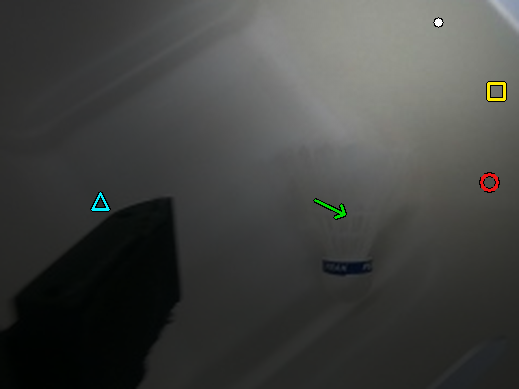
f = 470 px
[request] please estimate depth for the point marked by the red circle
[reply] 185 millimeters
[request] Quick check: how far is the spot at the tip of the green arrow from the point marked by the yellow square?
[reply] 107 millimeters
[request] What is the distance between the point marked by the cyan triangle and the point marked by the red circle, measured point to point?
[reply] 205 millimeters
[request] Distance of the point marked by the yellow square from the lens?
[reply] 148 millimeters
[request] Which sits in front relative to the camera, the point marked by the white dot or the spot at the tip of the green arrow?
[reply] the point marked by the white dot
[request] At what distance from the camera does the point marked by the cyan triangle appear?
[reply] 277 millimeters
